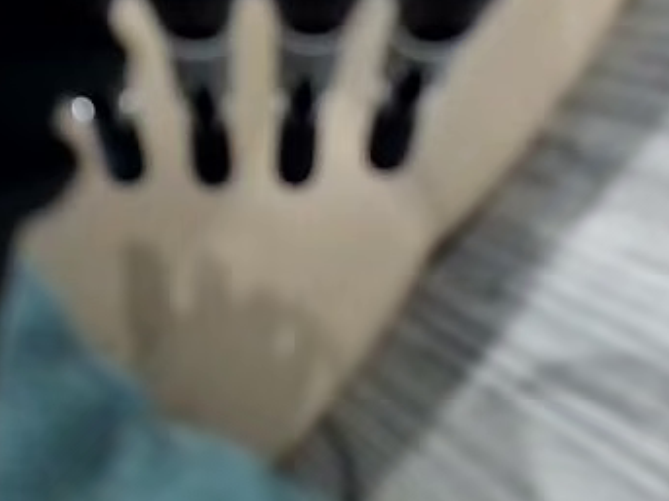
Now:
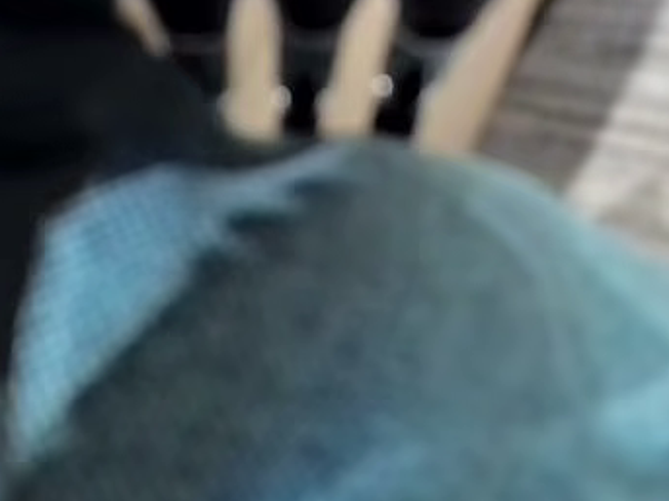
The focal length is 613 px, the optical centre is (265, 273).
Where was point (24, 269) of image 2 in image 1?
on the gripper
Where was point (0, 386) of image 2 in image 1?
on the gripper
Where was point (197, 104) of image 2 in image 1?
on the gripper
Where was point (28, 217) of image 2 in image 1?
on the gripper
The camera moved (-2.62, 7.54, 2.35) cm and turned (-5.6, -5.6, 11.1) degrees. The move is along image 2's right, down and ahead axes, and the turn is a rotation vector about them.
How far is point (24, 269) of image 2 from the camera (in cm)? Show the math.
Match in image 1: it moves with the camera, so can't triangulate
Depth ≈ 6.3 cm
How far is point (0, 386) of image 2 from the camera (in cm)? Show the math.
Match in image 1: it moves with the camera, so can't triangulate
Depth ≈ 6.8 cm
